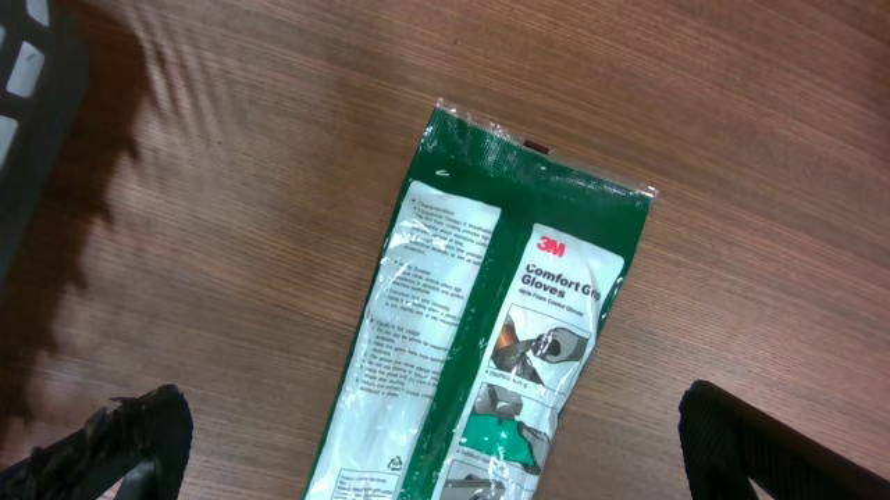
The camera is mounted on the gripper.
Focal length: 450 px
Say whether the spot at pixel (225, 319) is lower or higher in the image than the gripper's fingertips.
higher
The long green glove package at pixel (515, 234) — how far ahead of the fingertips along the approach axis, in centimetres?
~15.6 cm
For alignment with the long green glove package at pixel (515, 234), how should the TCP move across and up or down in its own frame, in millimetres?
right by 39 mm, then down by 29 mm
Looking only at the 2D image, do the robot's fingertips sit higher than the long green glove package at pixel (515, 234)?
no
